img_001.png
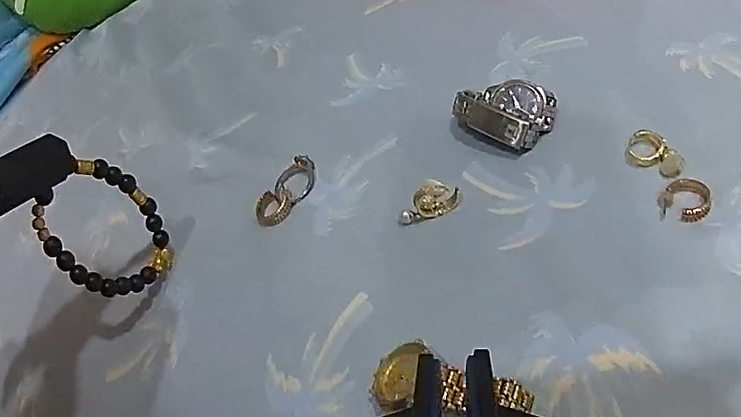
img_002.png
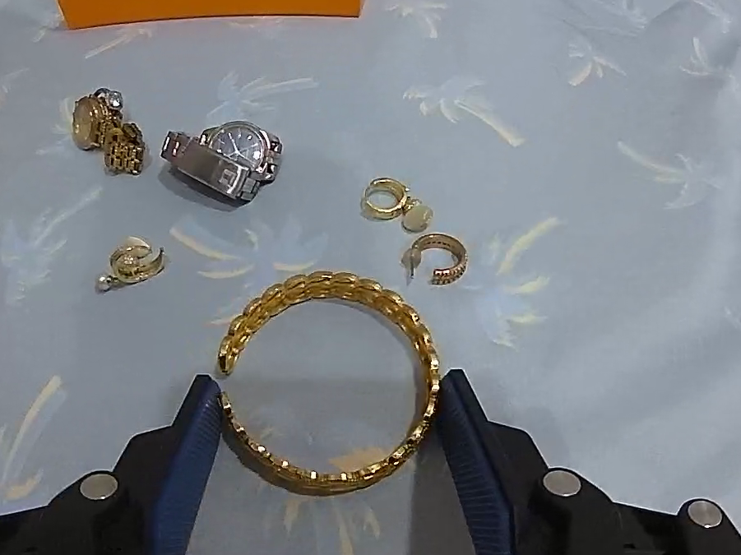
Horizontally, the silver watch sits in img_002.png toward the left.
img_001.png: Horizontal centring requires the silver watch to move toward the left.
